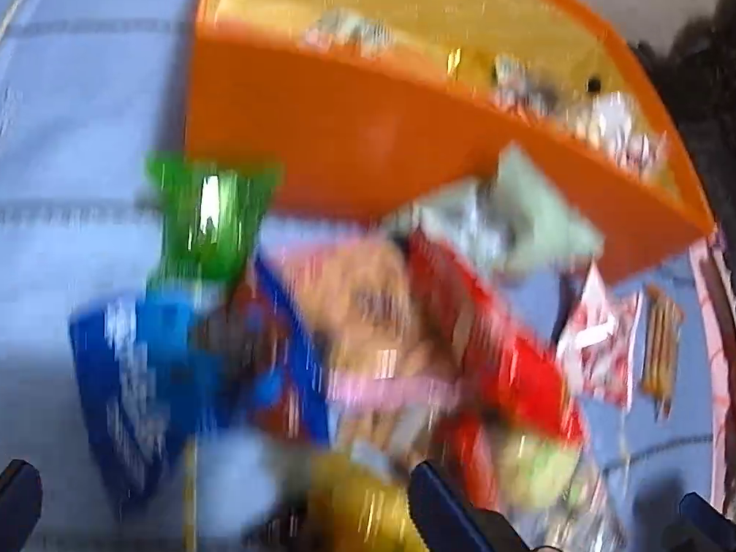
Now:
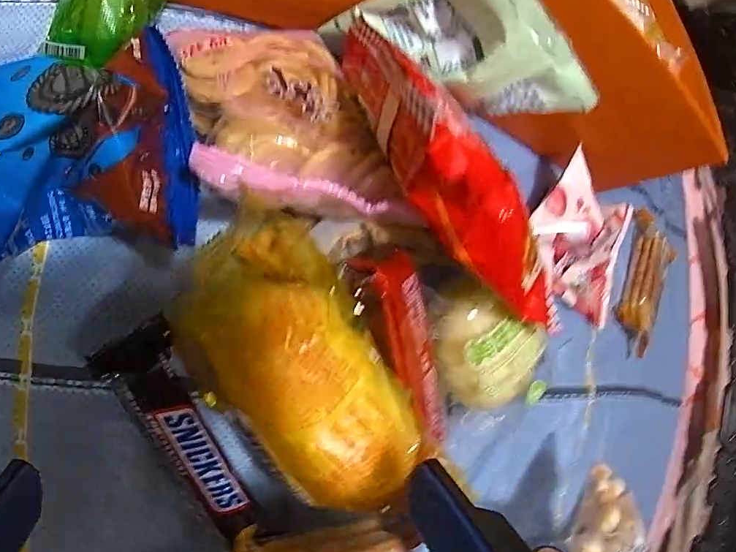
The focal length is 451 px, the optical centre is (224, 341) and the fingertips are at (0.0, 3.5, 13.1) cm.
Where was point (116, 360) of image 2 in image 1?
[264, 533]
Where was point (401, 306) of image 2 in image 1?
[472, 457]
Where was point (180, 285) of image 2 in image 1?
[302, 464]
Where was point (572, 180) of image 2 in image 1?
[590, 295]
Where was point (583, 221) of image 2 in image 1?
[603, 324]
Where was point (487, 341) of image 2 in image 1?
[535, 463]
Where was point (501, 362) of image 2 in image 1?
[547, 475]
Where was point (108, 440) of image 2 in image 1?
out of view
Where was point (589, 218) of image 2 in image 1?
[607, 321]
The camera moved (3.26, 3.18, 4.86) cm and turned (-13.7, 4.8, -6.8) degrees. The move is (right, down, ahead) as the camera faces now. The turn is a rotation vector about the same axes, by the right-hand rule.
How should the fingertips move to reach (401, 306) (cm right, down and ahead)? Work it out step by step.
Match in image 1: (472, 457)
Lens distortion: too large to triangulate
Estimated depth ≈ 13.6 cm
Right of the camera ≈ 5.7 cm
Down from the camera ≈ -1.1 cm
From the fingertips = (right, down, depth) - fingertips = (5.7, -1.1, 13.6) - (0.0, 3.5, 13.1) = (5.7, -4.6, 0.5) cm
Between the fingers? no
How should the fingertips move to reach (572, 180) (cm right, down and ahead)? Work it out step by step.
Match in image 1: (590, 295)
Lens distortion: too large to triangulate
Estimated depth ≈ 17.9 cm
Right of the camera ≈ 19.0 cm
Down from the camera ≈ -8.8 cm
From the fingertips = (right, down, depth) - fingertips = (19.0, -8.8, 17.9) - (0.0, 3.5, 13.1) = (19.0, -12.3, 4.8) cm
Between the fingers? no
